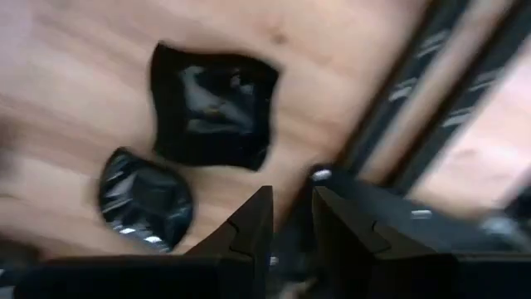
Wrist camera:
[request] Please report the distance between the fingertips and the wavy square plate located at column 211, row 105. In inches, please.
[reply] 4.7 inches
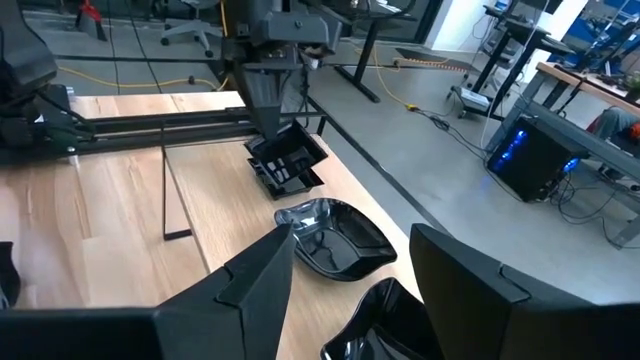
[request] Please report the distance between the fingertips and the wavy-edged plate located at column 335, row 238. In inches, please.
[reply] 7.3 inches
